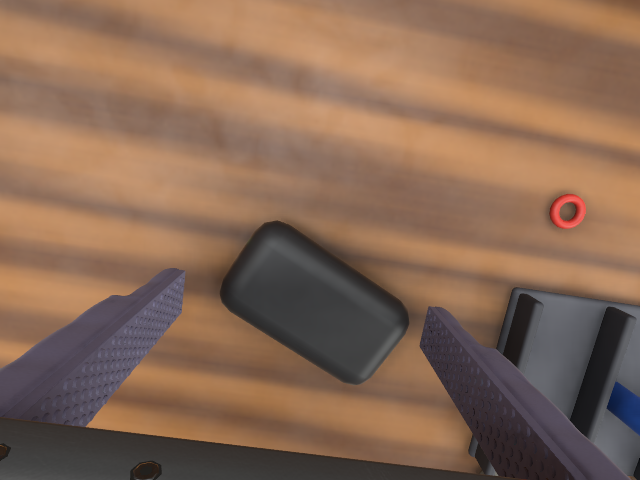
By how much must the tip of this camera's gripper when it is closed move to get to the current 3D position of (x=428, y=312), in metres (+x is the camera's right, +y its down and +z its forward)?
(0.065, 0.001, -0.002)

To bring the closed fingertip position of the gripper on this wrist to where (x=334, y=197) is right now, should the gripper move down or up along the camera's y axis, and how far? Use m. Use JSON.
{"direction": "up", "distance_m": 0.062}

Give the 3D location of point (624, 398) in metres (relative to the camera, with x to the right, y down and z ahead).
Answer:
(0.183, 0.095, 0.231)

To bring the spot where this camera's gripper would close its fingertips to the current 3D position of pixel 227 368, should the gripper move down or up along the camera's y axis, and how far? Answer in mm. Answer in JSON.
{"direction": "down", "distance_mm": 44}

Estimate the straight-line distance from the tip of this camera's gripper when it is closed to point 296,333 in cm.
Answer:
1.6

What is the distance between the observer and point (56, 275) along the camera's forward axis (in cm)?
22.8

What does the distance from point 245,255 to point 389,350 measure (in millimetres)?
97

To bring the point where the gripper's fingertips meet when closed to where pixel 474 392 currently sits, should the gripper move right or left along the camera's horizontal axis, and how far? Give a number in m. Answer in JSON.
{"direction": "right", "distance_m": 0.066}

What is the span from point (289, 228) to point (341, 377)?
9.0 centimetres

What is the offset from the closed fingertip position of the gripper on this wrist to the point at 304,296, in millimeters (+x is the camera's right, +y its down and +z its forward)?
(-1, -7, 1)

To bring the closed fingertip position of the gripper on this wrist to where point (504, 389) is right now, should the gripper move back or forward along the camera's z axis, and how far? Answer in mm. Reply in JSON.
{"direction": "back", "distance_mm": 74}

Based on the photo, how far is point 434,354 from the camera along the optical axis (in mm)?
187

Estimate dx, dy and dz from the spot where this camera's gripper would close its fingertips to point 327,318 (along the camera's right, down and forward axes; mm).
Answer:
(12, 6, 4)

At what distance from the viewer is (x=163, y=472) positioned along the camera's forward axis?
6.2cm

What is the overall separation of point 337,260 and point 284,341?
54 millimetres

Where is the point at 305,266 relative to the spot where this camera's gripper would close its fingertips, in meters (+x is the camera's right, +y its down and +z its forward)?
(0.000, -0.023, -0.002)

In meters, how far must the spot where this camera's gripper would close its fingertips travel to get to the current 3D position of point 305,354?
0.029

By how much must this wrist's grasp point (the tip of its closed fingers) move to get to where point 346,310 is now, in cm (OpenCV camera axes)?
(2.2, 0.1, 0.3)

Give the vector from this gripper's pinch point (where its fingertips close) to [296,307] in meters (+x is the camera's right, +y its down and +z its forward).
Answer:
(-0.005, -0.001, 0.002)

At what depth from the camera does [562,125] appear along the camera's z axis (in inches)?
8.64
